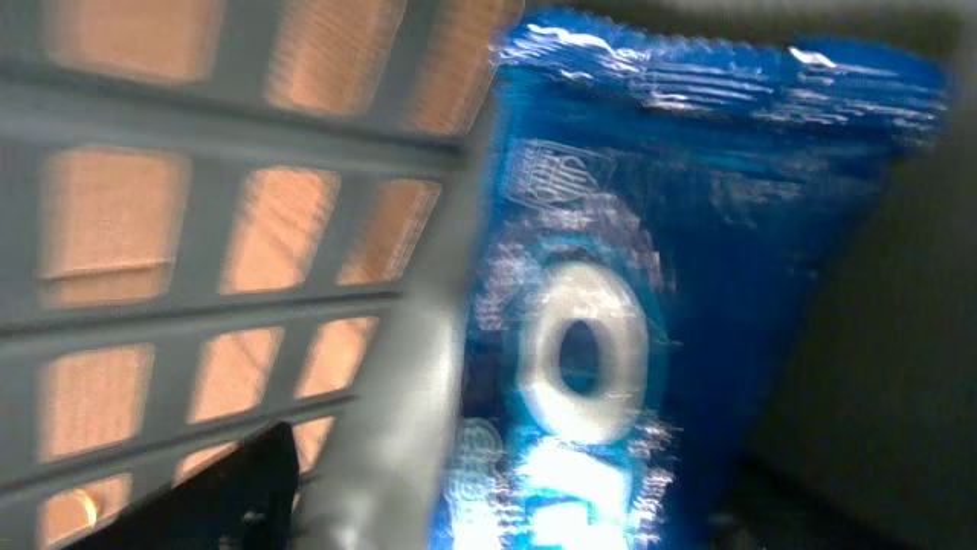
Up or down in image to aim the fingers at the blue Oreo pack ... up
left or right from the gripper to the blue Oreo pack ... right
